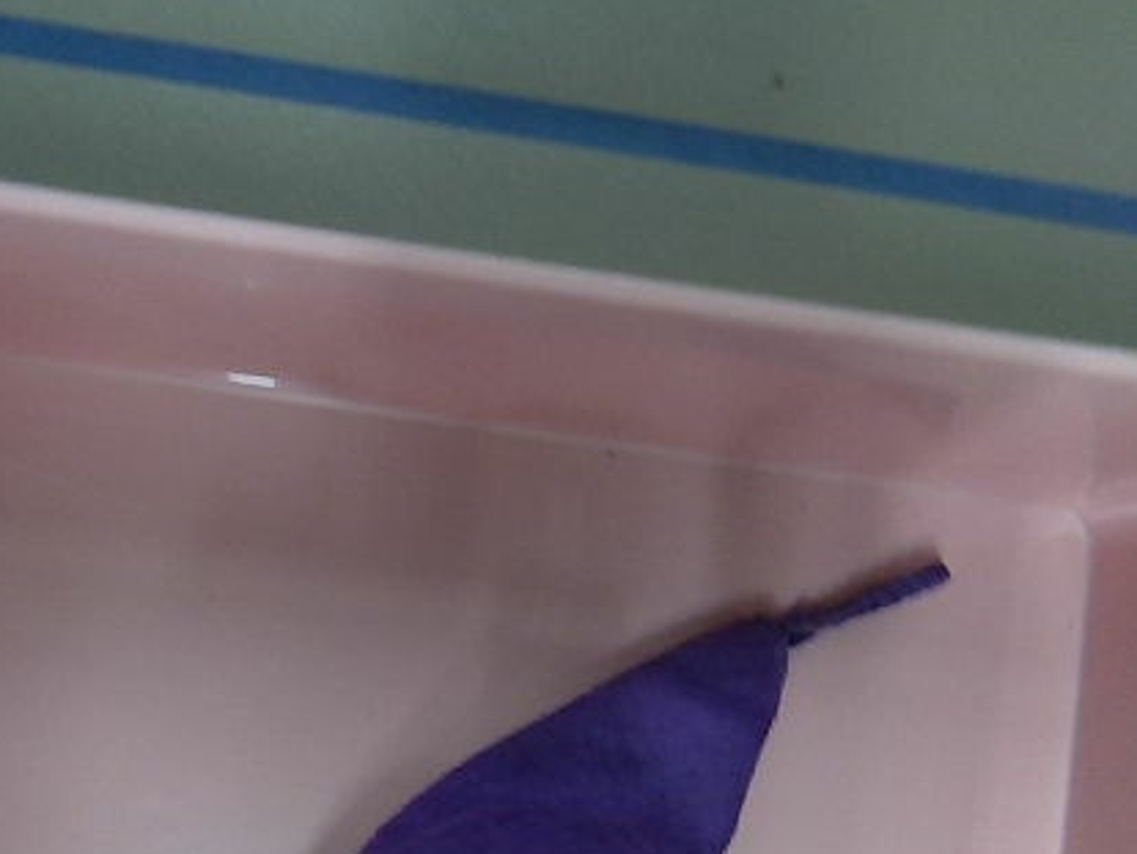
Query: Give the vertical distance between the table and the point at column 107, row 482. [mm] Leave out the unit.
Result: 0
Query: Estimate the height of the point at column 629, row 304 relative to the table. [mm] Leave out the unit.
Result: 104
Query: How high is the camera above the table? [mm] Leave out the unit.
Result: 310
